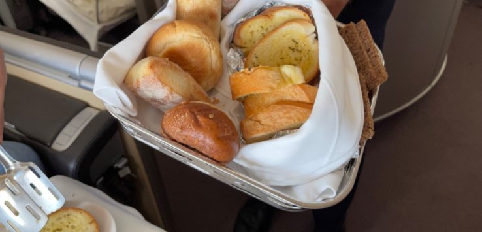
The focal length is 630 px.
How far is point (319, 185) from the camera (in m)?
0.576
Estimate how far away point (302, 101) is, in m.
0.603
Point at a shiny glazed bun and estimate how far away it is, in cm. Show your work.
Position in the image: (202, 130)
Endpoints: (166, 112), (238, 148)
Span in pixels = √((238 - 166)² + (148 - 112)²) = 80 px
Actual span ≈ 7.5 cm
Distance from the camera = focal length × actual span / span in pixels = 630 × 7.5 / 80 = 59.1 cm
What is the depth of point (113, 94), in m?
0.601
